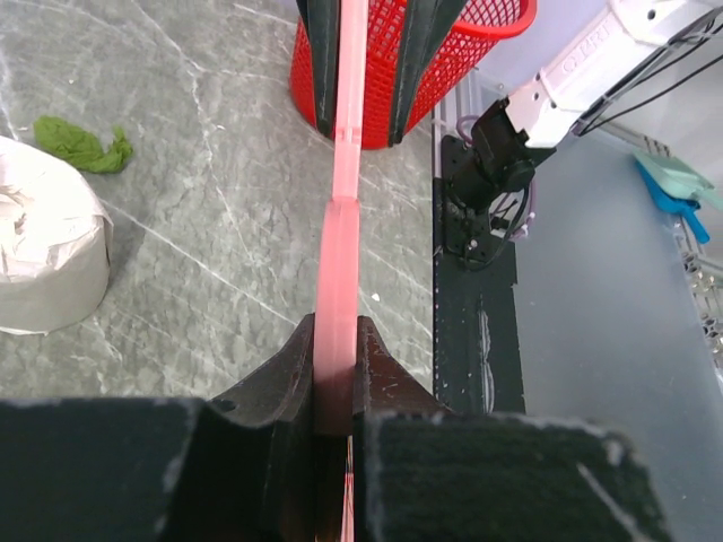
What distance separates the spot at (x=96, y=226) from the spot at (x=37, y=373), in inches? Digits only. 5.5
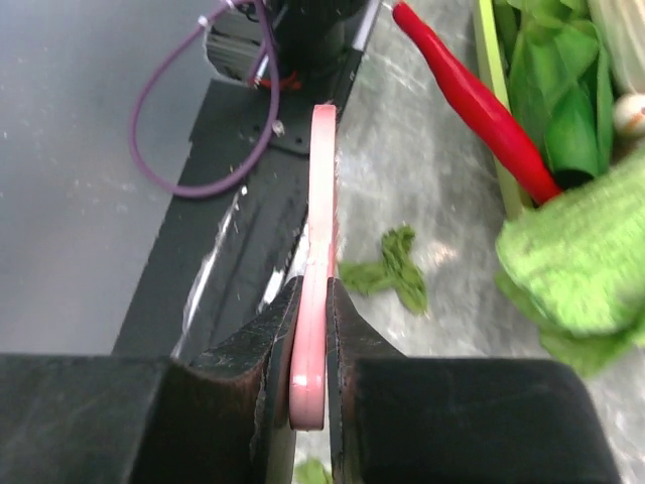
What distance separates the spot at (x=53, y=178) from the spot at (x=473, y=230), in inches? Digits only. 15.0
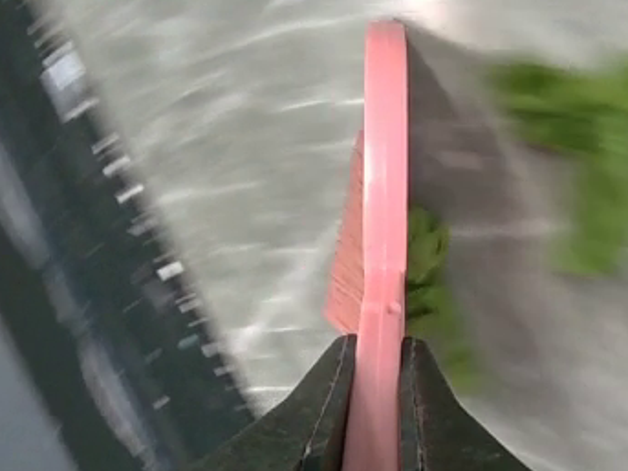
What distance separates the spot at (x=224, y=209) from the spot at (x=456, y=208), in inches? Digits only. 4.0
